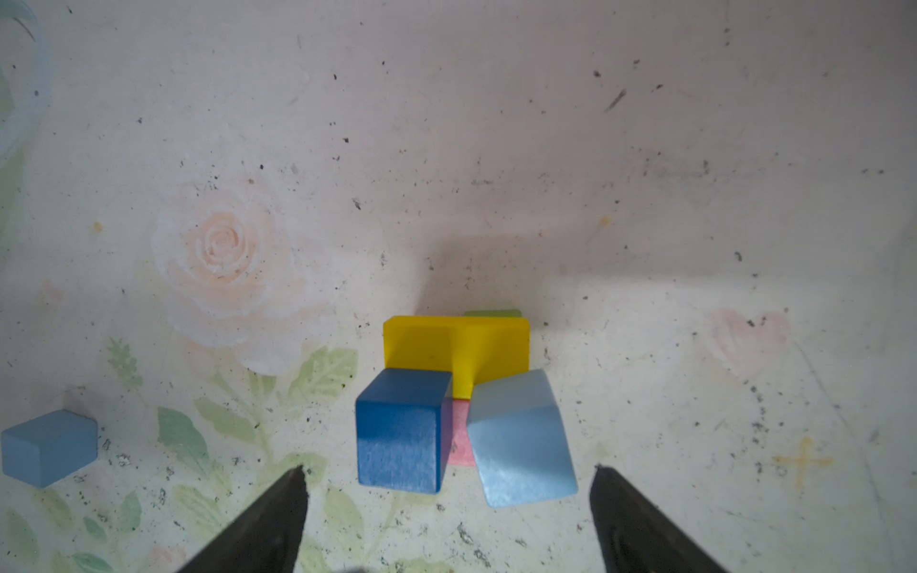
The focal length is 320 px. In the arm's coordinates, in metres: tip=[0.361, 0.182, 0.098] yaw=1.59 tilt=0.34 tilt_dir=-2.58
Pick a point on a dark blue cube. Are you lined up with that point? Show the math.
Dark blue cube: pixel (399, 430)
Spot straight below the gripper: (459, 434)
Error right in the image ≈ -0.018 m
Error up in the image ≈ 0.008 m
Image right, in the arm's axes = (cos(yaw), sin(yaw)) = (cos(1.59), sin(1.59)) = (-0.019, 1.000)
Image up, in the arm's axes = (-sin(yaw), cos(yaw)) = (-1.000, -0.019)
Move = error right × image right + error up × image up = -0.018 × (-0.019, 1.000) + 0.008 × (-1.000, -0.019) = (-0.008, -0.018) m
Target = tip + move = (0.361, 0.182) + (-0.008, -0.018) = (0.353, 0.164) m
Distance to move = √((-0.008)² + (-0.018)²) = 0.01970 m
Lined up (within 0.02 m)? 0.01970 < 0.02, so yes
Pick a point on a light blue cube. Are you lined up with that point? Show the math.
Light blue cube: pixel (521, 442)
Spot straight below the gripper: (459, 434)
Error right in the image ≈ 0.021 m
Error up in the image ≈ 0.009 m, ignoring height (the point only appears below the landing spot because of the viewpoint)
Image right, in the arm's axes = (cos(yaw), sin(yaw)) = (cos(1.59), sin(1.59)) = (-0.019, 1.000)
Image up, in the arm's axes = (-sin(yaw), cos(yaw)) = (-1.000, -0.019)
Move = error right × image right + error up × image up = 0.021 × (-0.019, 1.000) + 0.009 × (-1.000, -0.019) = (-0.009, 0.021) m
Target = tip + move = (0.361, 0.182) + (-0.009, 0.021) = (0.352, 0.203) m
Distance to move = √((-0.009)² + 0.021²) = 0.023 m
Lined up (within 0.02 m)? 0.023 ≥ 0.02, so no
